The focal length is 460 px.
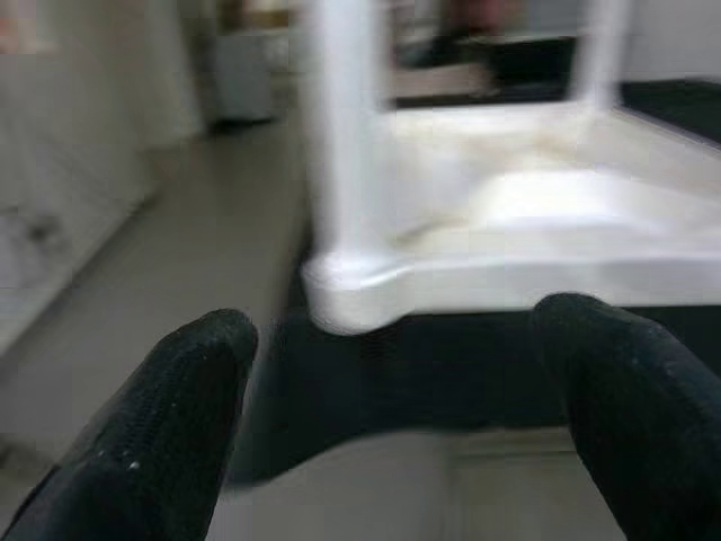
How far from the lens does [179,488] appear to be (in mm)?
64

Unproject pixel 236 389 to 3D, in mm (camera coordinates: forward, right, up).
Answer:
(86, -24, -23)

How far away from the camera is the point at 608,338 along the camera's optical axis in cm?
7.5

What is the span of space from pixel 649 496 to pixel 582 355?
0.02m

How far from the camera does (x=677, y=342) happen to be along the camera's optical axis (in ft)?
0.23

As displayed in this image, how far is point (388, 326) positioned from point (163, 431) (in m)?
0.22

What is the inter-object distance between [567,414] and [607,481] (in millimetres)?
14

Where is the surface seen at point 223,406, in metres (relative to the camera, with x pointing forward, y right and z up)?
(0.080, -0.024, -0.024)

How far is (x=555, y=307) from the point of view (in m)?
0.09

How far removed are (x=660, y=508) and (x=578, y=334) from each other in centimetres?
3.0

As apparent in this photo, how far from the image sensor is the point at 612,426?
0.236ft

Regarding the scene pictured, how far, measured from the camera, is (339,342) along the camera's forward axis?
0.946 feet

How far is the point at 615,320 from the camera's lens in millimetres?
78

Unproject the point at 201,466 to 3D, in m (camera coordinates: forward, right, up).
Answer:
(0.070, -0.025, -0.031)

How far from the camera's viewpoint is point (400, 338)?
11.26 inches

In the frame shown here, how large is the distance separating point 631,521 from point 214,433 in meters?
0.07

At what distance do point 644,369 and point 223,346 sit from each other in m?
0.07

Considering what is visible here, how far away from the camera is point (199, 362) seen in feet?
0.25
